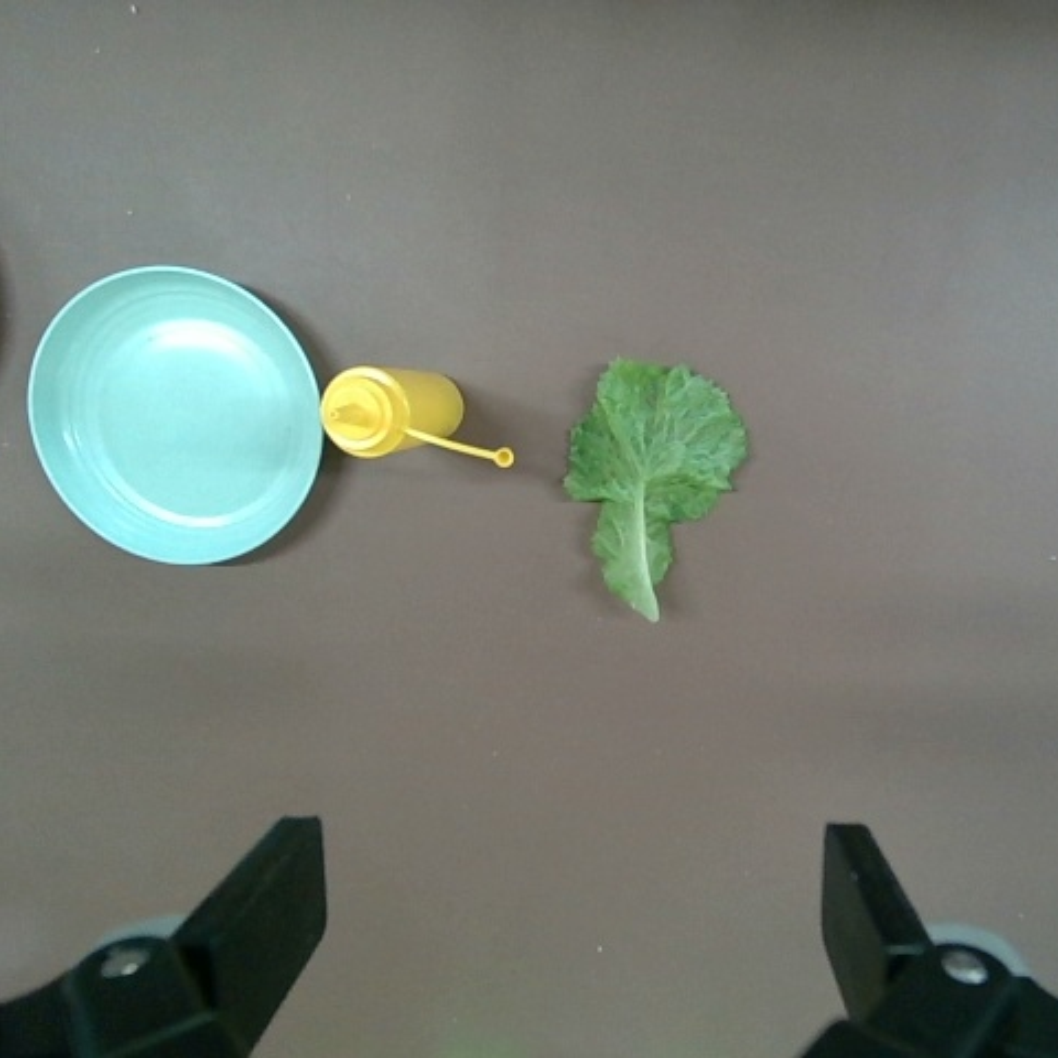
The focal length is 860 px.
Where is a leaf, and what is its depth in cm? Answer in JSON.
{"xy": [660, 441], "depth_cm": 57.3}
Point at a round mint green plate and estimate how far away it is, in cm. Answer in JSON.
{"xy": [175, 391], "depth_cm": 58.2}
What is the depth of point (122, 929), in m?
0.660
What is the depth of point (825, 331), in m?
0.575
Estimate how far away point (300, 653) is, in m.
0.620
